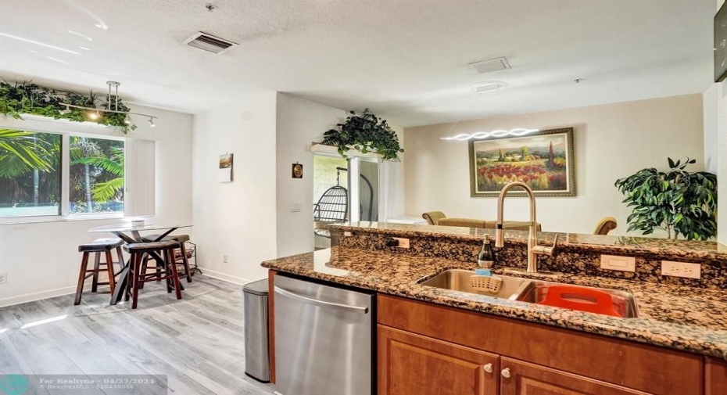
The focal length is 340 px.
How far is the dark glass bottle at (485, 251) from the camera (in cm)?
171.8
